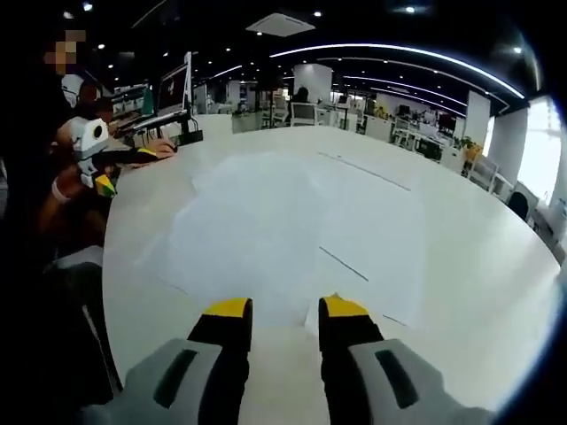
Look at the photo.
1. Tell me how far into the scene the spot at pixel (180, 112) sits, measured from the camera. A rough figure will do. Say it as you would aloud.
Sixty-two centimetres.
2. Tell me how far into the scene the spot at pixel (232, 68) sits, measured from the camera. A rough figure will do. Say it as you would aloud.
Three hundred sixty-four centimetres.
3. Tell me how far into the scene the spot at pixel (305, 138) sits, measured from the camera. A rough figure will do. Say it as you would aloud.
Seventy-one centimetres.
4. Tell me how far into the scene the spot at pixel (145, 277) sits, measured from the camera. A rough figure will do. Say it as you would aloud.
Sixteen centimetres.
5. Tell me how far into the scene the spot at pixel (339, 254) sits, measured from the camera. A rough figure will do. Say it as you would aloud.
Twenty-one centimetres.
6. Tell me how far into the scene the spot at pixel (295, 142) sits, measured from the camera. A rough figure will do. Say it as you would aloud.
Sixty-five centimetres.
